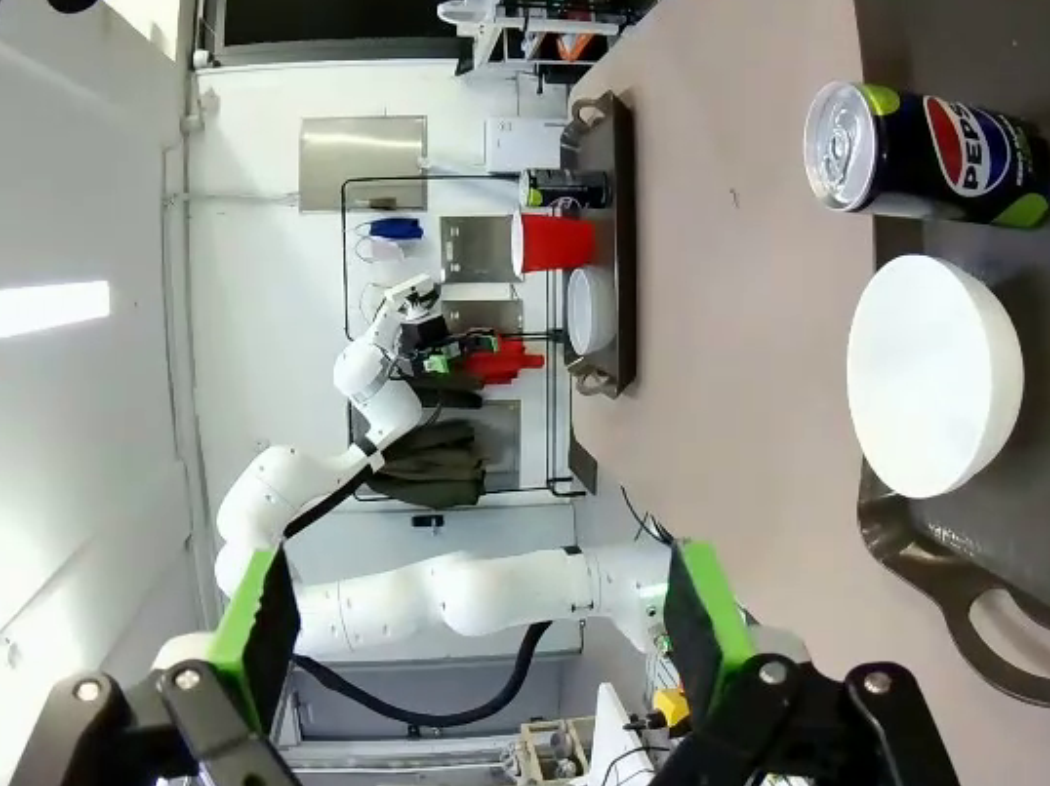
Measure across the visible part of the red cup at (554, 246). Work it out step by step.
True size ≈ 6.9 cm
Endpoints: (554, 217), (554, 268)
Size in pixels = 268 − 217 = 51 px
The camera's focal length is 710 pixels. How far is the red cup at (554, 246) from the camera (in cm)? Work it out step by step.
Distance from the camera = focal length × true size / size in pixels = 710 × 6.9 / 51 = 96.1 cm
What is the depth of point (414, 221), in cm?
465.6
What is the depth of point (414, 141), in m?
4.584
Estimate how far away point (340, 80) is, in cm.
451.4
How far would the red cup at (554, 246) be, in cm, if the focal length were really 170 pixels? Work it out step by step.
Distance from the camera = focal length × true size / size in pixels = 170 × 6.9 / 51 = 23.0 cm
